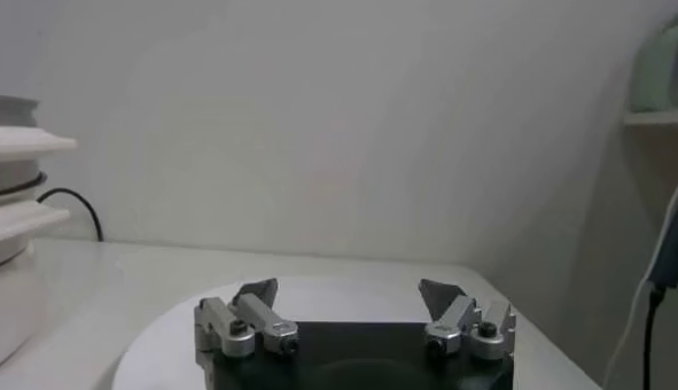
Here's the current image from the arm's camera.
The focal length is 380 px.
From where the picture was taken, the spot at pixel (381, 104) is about 23.5 inches away.
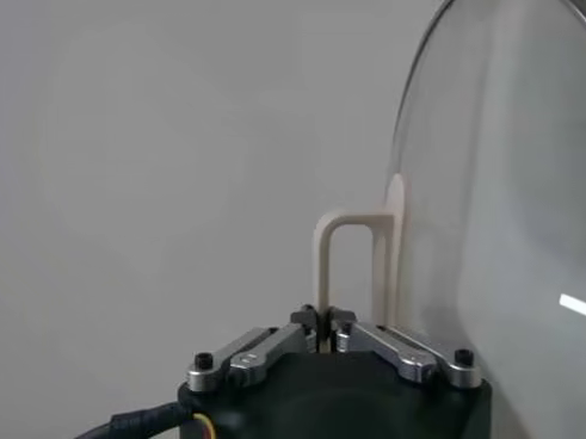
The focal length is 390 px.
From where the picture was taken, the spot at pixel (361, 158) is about 22.3 inches away.
